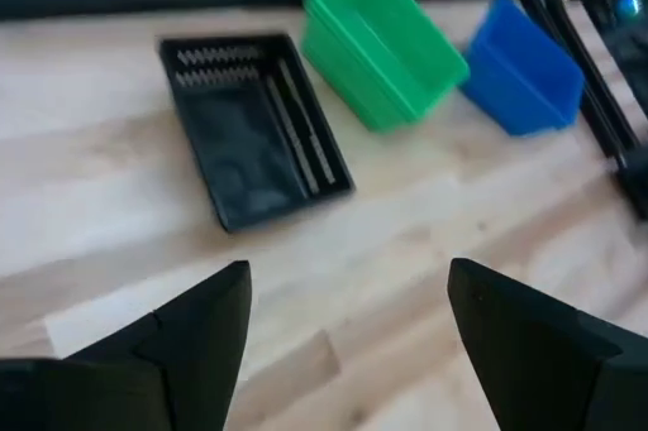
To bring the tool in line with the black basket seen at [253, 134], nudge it left.
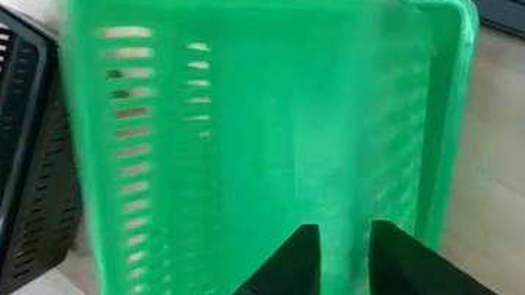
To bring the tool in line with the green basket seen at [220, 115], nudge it left.
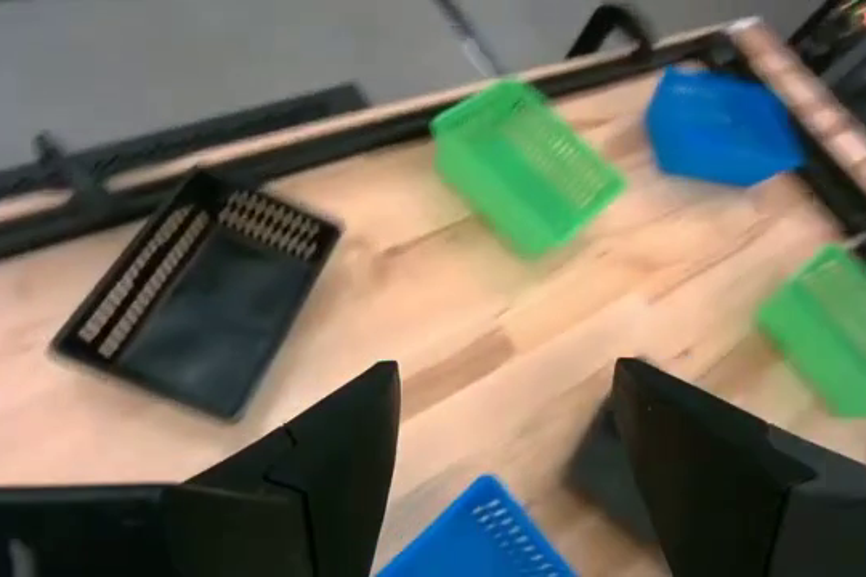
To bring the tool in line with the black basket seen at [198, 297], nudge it left.
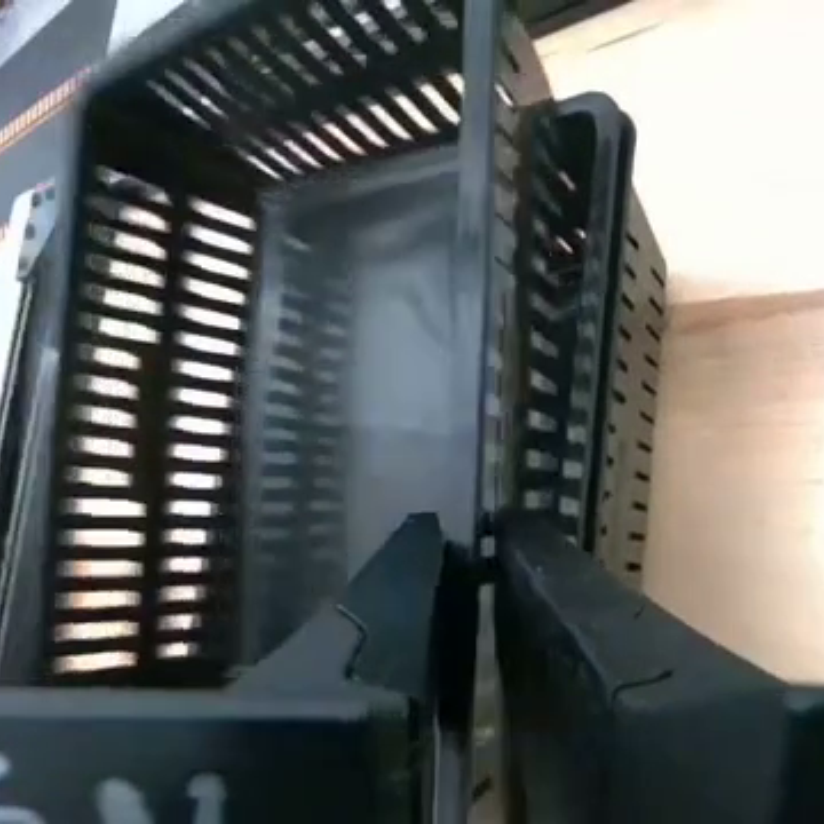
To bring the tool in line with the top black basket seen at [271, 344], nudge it left.
